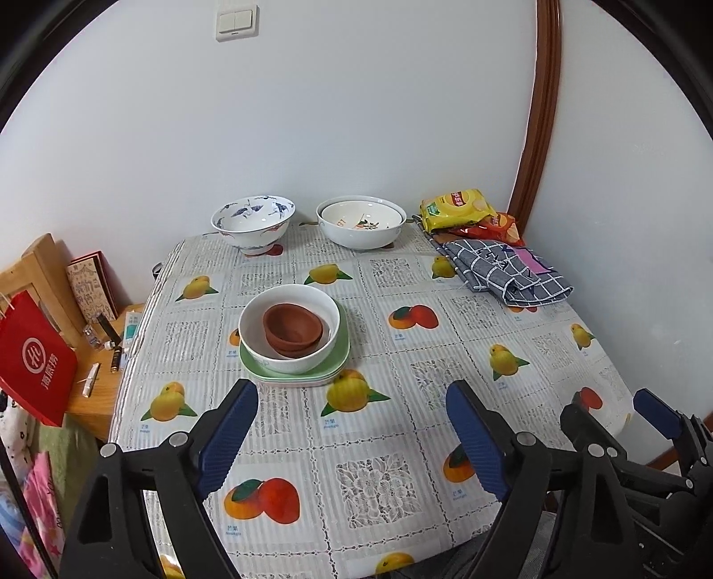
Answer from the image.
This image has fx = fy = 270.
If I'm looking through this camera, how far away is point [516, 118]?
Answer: 54.0 centimetres
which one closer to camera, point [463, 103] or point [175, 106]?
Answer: point [175, 106]
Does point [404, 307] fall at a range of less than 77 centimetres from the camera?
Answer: yep
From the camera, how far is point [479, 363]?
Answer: 37.6 centimetres
